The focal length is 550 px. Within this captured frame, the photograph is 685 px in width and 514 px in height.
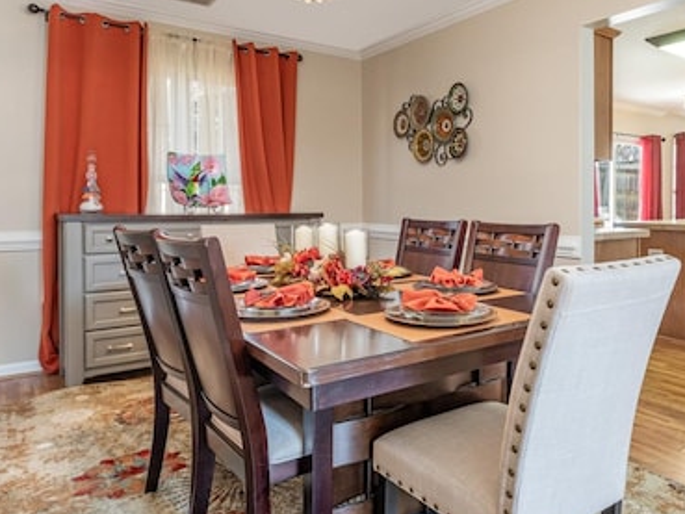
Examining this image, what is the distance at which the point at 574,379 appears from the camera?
102cm

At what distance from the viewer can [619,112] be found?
6.62 metres

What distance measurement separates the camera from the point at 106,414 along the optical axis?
3.01 metres

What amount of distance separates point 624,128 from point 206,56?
540 cm

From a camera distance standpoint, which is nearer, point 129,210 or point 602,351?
point 602,351

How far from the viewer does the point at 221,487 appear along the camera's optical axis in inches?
86.5

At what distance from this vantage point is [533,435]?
3.35 feet

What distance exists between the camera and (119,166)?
12.5 ft

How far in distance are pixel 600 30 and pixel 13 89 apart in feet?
11.6

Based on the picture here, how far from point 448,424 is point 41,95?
3.42 m

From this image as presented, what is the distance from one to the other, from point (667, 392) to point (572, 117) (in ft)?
5.31

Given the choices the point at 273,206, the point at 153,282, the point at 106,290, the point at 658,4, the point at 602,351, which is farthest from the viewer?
the point at 273,206

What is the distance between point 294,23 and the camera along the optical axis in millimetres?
3962

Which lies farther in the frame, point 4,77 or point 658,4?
point 4,77

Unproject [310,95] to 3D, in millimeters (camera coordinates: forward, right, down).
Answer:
(4554, -241, -1350)

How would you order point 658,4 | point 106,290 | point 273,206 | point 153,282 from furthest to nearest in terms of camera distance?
point 273,206
point 106,290
point 658,4
point 153,282

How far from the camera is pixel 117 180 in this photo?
381 centimetres

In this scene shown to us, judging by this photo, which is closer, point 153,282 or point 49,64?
point 153,282

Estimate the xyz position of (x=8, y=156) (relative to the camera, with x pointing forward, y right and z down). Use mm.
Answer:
(3637, -1991, -627)

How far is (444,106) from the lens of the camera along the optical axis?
377cm

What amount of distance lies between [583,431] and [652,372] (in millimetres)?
2610

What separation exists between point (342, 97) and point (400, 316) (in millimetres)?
3579

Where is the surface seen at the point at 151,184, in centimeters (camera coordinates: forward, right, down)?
(400, -129, -52)
